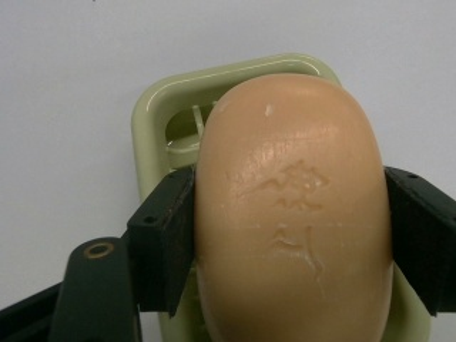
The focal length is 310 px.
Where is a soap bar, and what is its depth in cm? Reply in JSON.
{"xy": [292, 228], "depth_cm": 7.4}
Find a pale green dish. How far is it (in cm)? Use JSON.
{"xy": [173, 107], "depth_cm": 12.4}
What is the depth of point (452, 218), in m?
0.07
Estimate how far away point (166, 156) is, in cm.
11.7
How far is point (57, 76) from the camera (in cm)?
15.6
